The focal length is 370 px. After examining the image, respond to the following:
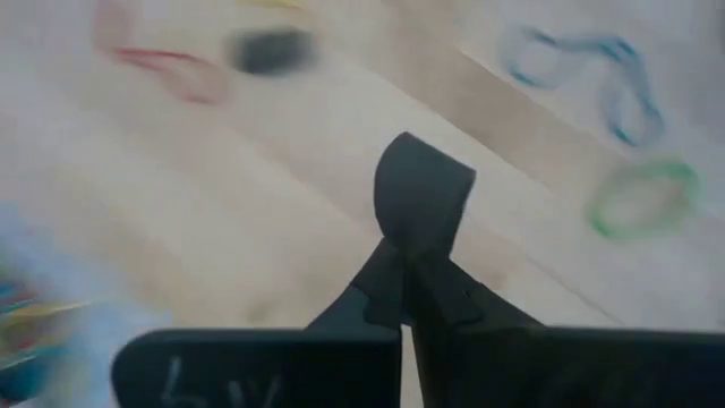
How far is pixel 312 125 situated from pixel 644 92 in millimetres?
233

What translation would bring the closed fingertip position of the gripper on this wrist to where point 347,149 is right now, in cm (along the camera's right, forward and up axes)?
(-2.0, 14.5, 5.6)

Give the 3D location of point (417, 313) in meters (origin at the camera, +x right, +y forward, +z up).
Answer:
(0.012, 0.078, -0.023)

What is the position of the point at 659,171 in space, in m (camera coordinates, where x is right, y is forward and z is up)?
(0.203, 0.247, 0.021)

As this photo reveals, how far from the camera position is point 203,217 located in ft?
0.821

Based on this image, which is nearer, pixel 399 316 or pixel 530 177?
pixel 399 316

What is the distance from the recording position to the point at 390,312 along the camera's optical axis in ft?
0.213

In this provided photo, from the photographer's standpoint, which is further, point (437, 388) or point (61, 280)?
point (61, 280)

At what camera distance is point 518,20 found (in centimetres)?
26.3

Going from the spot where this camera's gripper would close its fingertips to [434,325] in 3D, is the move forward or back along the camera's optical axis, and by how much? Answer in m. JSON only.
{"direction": "back", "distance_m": 0.042}

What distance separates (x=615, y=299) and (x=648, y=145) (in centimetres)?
10.8

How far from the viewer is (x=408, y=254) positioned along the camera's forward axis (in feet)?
0.313

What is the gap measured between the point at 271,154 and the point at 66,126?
0.150m

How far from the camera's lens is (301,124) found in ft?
0.844

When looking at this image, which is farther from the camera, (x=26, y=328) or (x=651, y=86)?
(x=651, y=86)

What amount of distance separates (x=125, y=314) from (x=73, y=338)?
3.6 centimetres

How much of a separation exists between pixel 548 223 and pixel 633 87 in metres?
0.115

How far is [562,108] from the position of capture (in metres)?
0.255

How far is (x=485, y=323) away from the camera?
6.1 centimetres

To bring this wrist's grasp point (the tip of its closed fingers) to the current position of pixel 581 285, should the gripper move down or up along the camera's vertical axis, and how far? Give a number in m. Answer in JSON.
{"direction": "down", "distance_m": 0.035}

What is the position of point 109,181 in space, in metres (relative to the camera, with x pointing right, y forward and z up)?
(-0.176, 0.255, 0.015)

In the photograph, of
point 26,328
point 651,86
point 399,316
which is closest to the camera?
point 399,316

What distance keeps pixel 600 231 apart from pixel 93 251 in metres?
0.342

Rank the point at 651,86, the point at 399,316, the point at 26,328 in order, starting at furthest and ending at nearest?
the point at 651,86 → the point at 26,328 → the point at 399,316

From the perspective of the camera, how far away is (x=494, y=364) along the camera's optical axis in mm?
45

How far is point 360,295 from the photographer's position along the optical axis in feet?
0.234

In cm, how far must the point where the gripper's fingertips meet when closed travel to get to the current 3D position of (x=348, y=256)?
13.8
